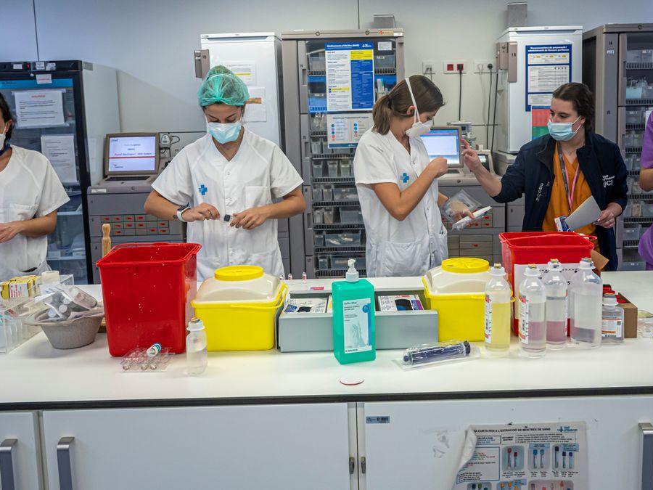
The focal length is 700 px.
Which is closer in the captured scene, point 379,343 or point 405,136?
point 379,343

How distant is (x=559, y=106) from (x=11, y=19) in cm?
455

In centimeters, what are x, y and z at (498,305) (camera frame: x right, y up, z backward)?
(49, -17, -197)

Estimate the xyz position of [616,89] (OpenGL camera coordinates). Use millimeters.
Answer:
(2062, 1105, -4917)

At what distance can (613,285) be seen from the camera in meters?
2.70

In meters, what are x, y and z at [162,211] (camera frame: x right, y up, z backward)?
(-0.69, 0.14, -3.01)

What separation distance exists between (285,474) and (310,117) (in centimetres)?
364

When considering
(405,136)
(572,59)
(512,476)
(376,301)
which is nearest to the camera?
(512,476)

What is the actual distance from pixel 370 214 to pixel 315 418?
1.52 meters

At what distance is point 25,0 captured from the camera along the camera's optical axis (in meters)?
5.63

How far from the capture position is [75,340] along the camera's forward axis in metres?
2.21

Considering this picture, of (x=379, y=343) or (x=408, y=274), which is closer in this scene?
(x=379, y=343)

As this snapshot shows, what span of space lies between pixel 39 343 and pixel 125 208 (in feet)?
9.68

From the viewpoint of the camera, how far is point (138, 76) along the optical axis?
570cm

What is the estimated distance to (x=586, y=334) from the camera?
2.05 meters

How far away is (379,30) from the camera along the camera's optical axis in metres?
4.99

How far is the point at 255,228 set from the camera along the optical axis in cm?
307

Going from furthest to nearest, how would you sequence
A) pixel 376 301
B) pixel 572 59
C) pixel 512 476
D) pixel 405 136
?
1. pixel 572 59
2. pixel 405 136
3. pixel 376 301
4. pixel 512 476

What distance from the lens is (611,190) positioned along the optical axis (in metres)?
3.08

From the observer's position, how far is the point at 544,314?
1971 millimetres

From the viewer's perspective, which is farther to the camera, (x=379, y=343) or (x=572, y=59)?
(x=572, y=59)

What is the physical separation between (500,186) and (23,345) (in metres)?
2.08

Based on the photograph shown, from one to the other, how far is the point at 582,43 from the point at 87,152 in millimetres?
3724
